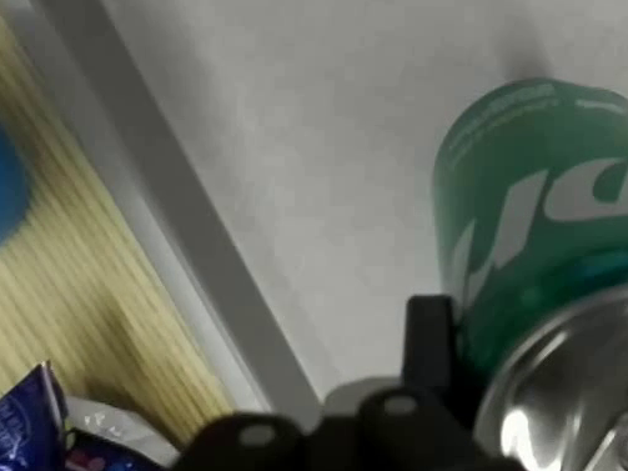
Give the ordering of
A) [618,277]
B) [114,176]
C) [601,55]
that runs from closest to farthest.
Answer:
[618,277] → [601,55] → [114,176]

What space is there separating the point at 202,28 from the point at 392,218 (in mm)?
78

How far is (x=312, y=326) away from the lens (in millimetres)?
297

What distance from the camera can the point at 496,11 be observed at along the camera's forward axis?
0.252 m

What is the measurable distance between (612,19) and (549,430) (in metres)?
0.152

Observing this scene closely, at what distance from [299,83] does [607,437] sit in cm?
16.2

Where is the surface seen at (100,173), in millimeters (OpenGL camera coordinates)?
(-60, 18, -273)

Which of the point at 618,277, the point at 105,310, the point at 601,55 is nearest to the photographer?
the point at 618,277

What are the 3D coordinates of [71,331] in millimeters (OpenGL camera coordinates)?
(-79, -32, -315)

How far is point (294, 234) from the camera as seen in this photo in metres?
0.287

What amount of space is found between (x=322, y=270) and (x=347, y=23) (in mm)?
77

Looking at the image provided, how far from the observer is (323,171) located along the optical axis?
27.8 centimetres

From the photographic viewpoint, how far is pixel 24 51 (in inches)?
11.13

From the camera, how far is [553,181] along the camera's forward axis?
15.9cm

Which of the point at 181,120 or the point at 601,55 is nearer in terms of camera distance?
the point at 601,55

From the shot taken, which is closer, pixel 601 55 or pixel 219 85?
pixel 601 55

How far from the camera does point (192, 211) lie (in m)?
0.283

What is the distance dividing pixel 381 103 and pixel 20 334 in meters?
0.145

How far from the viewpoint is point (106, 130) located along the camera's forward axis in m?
0.268

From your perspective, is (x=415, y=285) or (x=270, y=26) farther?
(x=415, y=285)

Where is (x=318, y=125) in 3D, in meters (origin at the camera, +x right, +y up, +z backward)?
(0.002, 0.033, -0.273)

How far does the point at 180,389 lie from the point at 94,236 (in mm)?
59

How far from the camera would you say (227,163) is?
282mm
